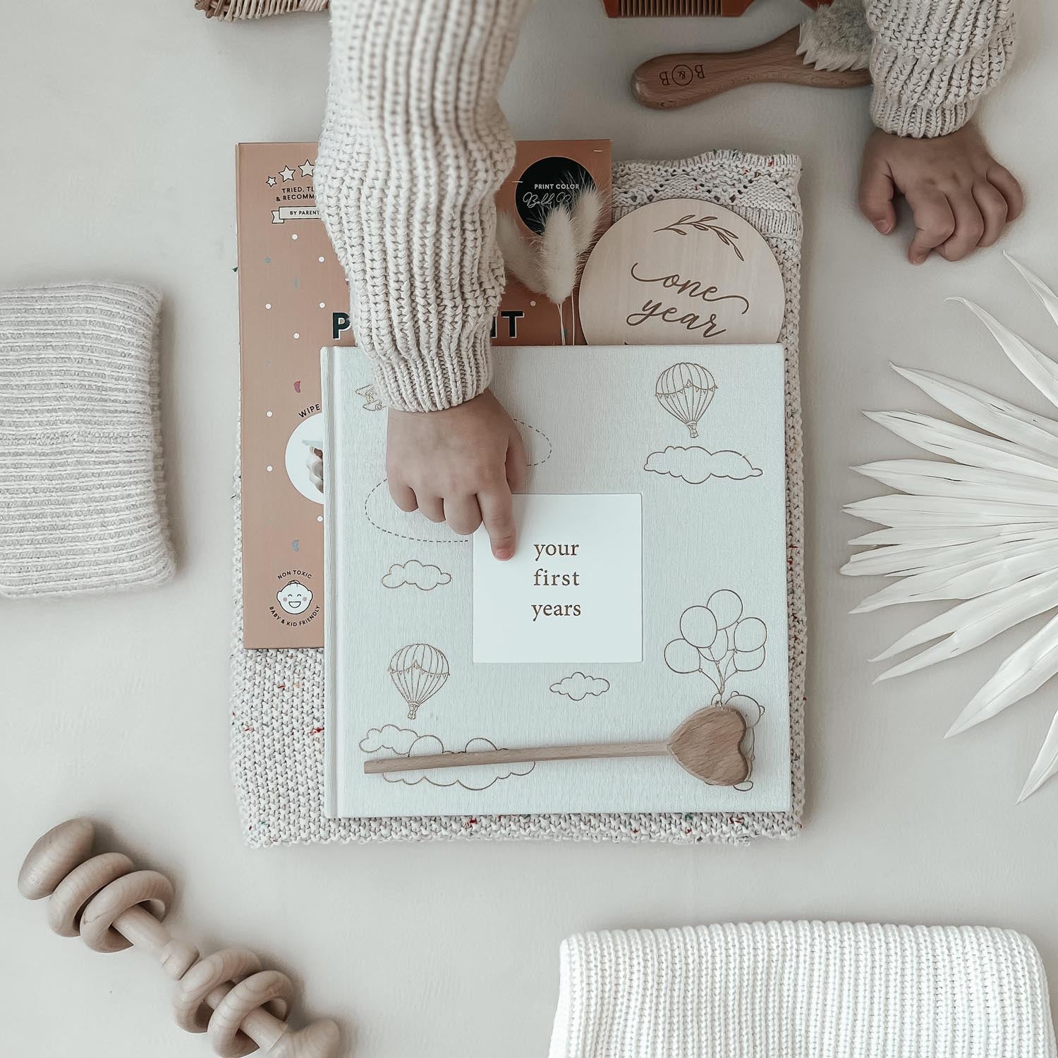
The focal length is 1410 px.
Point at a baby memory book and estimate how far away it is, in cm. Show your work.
Pixel: (575, 599)
Edge pixels: (328, 793), (782, 424)
Apparent size = √((782 − 328)² + (793 − 424)²) = 585 px
Real size ≈ 28.5 cm
Depth = focal length × real size ÷ apparent size = 1410 × 28.5 ÷ 585 = 68.7 cm
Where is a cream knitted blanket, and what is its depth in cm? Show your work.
Pixel: (300, 674)
Edge pixels: (290, 843), (798, 161)
Apparent size = √((798 − 290)² + (843 − 161)²) = 850 px
Real size ≈ 42.7 cm
Depth = focal length × real size ÷ apparent size = 1410 × 42.7 ÷ 850 = 70.8 cm
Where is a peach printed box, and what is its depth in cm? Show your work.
Pixel: (321, 317)
Edge pixels: (245, 643), (520, 144)
Apparent size = √((520 − 245)² + (643 − 144)²) = 570 px
Real size ≈ 28.5 cm
Depth = focal length × real size ÷ apparent size = 1410 × 28.5 ÷ 570 = 70.5 cm
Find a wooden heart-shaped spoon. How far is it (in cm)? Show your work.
Pixel: (685, 744)
Edge pixels: (364, 766), (738, 744)
Apparent size = √((738 − 364)² + (766 − 744)²) = 375 px
Real size ≈ 18.2 cm
Depth = focal length × real size ÷ apparent size = 1410 × 18.2 ÷ 375 = 68.4 cm
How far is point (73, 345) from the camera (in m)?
0.711
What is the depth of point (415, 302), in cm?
60.8
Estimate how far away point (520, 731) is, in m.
0.689
